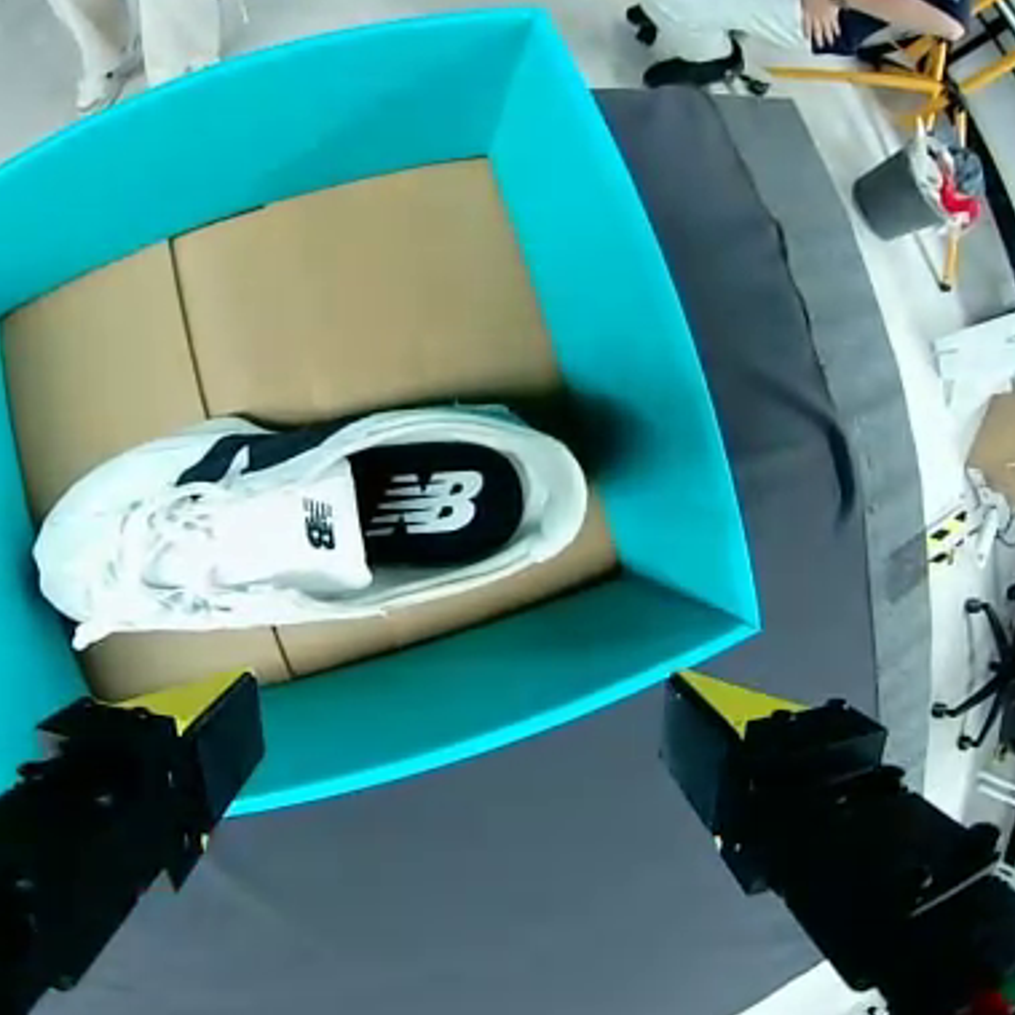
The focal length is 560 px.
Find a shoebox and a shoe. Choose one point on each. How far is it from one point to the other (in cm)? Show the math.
Shoebox: pixel (384, 215), depth ≈ 31.5 cm
Shoe: pixel (228, 523), depth ≈ 21.8 cm
Offset in the image plane ≈ 18.4 cm
Depth offset = 31.5 − 21.8 = 9.7 cm
Straight-line distance = √(offset in the image plane² + depth offset²) = √(18.4² + 9.7²) = 20.8 cm
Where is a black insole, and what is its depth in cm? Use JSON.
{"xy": [443, 499], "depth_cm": 27.7}
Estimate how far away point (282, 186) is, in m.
0.289
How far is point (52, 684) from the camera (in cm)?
25.2
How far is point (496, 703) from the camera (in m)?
0.215
